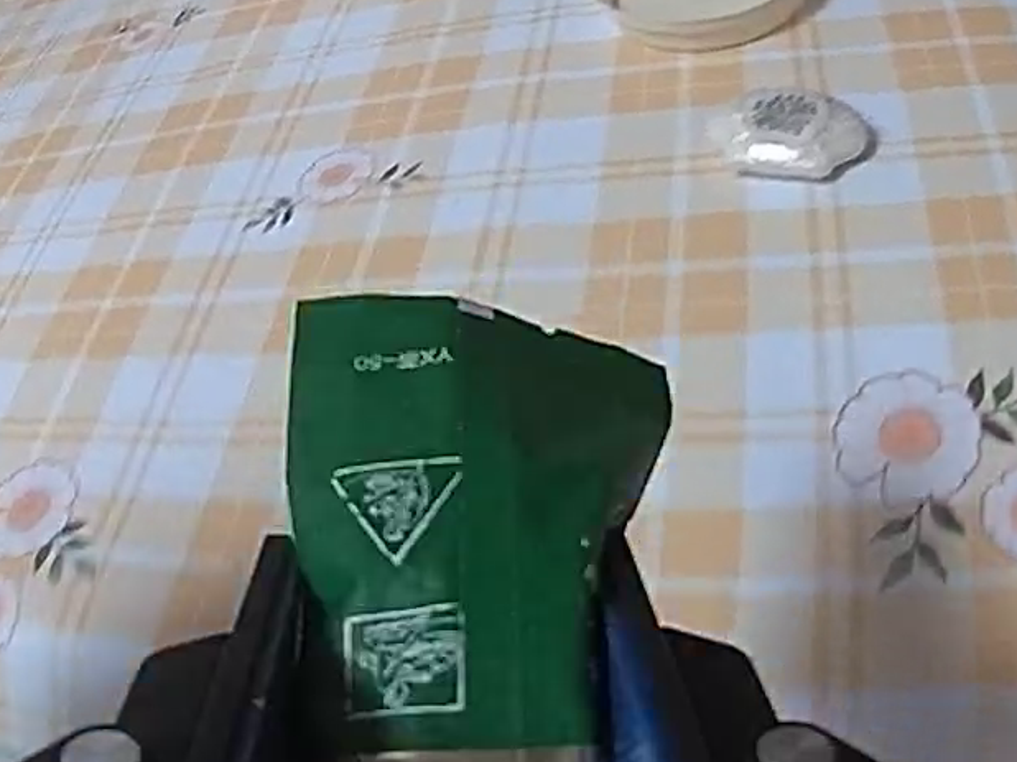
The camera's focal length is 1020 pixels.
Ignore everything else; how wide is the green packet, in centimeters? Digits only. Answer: 3.5
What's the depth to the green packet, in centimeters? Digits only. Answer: 11.4
